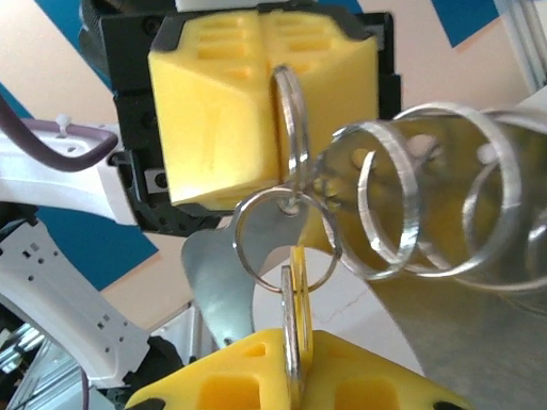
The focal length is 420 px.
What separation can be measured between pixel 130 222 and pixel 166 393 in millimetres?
224

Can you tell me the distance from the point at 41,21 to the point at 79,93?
0.362ft

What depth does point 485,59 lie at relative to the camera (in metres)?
0.735

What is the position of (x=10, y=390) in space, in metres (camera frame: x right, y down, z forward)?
(-0.789, 0.557, 1.285)

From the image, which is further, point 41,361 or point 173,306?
point 41,361

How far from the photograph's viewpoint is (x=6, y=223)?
0.394 m

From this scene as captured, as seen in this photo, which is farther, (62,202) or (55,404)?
(55,404)

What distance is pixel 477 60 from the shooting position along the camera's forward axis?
734mm

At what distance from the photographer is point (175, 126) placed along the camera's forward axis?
0.086 metres

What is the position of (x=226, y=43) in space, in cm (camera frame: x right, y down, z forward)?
(-1.0, -3.6, 9.4)

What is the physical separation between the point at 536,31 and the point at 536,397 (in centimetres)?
63.8

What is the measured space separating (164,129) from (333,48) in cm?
4.0

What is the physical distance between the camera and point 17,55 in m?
0.644

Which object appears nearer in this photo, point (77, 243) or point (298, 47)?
point (298, 47)

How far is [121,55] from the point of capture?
5.35 inches

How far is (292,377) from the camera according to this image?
66 millimetres

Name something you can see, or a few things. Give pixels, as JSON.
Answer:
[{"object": "key", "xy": [299, 295]}, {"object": "smaller ring", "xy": [244, 251]}]

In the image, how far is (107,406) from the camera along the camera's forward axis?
680 mm
